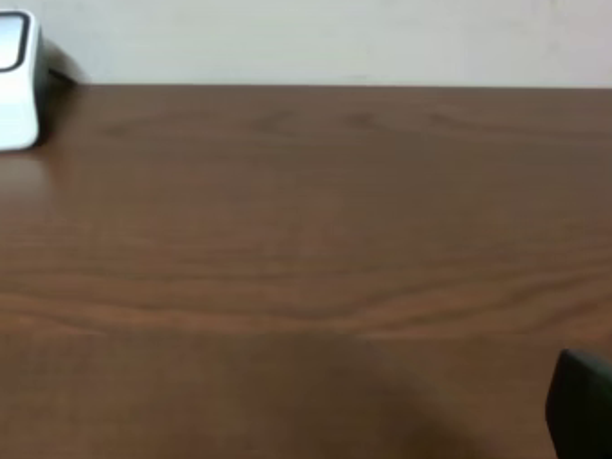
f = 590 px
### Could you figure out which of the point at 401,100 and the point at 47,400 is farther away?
the point at 401,100

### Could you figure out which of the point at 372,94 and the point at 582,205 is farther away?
the point at 372,94

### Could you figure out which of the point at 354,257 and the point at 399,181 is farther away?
the point at 399,181

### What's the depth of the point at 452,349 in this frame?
323 millimeters

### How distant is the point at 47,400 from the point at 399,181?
289 millimeters

